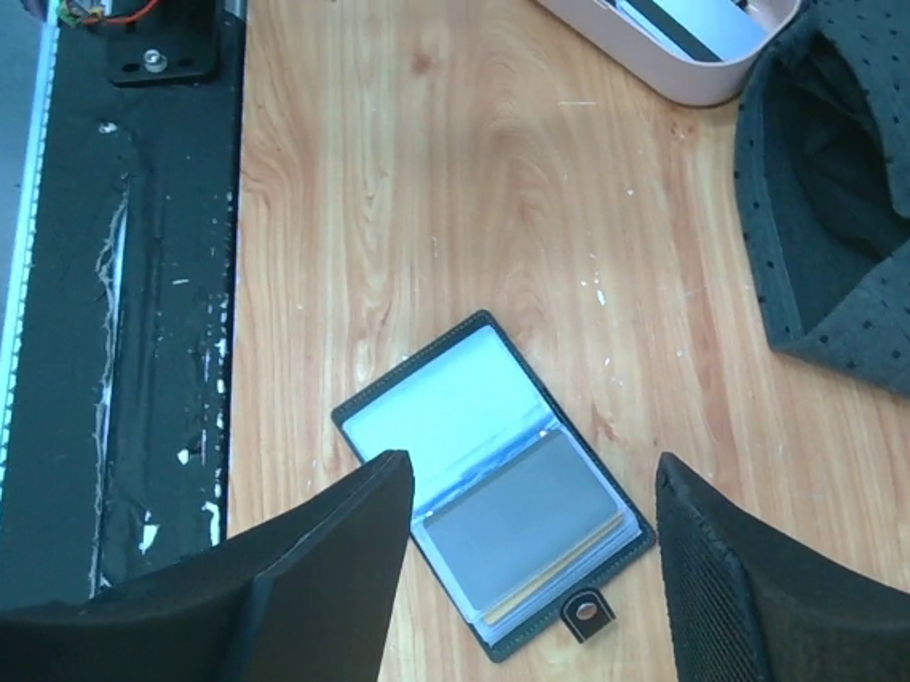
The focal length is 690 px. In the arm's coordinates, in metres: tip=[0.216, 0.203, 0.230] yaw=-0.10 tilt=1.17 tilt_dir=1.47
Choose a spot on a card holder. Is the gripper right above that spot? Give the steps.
Card holder: pixel (529, 527)
Where the gripper would land: (535, 539)
Gap right in the image ~ -0.003 m
Gap up in the image ~ 0.006 m
Image right, in the arm's axes = (cos(yaw), sin(yaw)) = (cos(-0.10), sin(-0.10)) = (0.995, -0.100)
Image up, in the arm's axes = (-sin(yaw), cos(yaw)) = (0.100, 0.995)
Move = gap right * image right + gap up * image up = -0.003 * (0.995, -0.100) + 0.006 * (0.100, 0.995) = (-0.002, 0.006) m
Target = tip + move = (0.216, 0.203) + (-0.002, 0.006) = (0.214, 0.209) m
Distance to move = sqrt((-0.002)**2 + 0.006**2) = 0.006 m
Lined up (within 0.02 m)? 0.006 < 0.02, so yes
